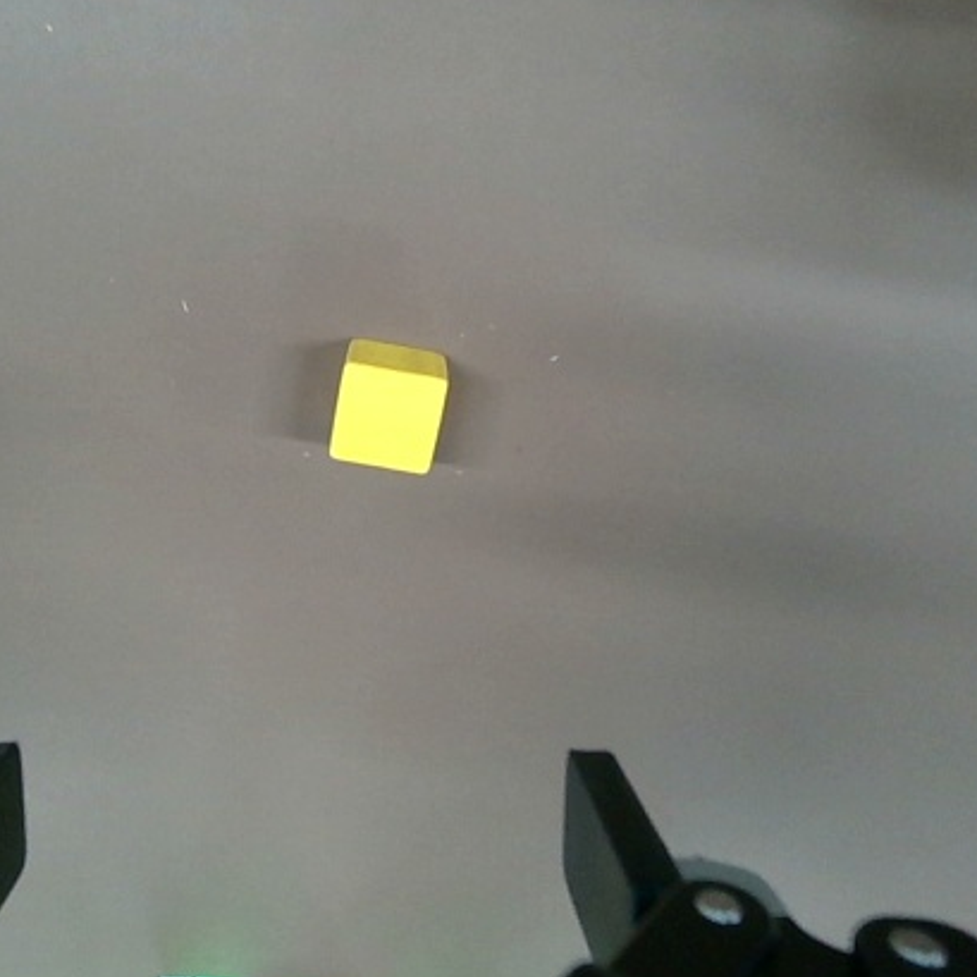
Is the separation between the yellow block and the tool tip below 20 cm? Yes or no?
no
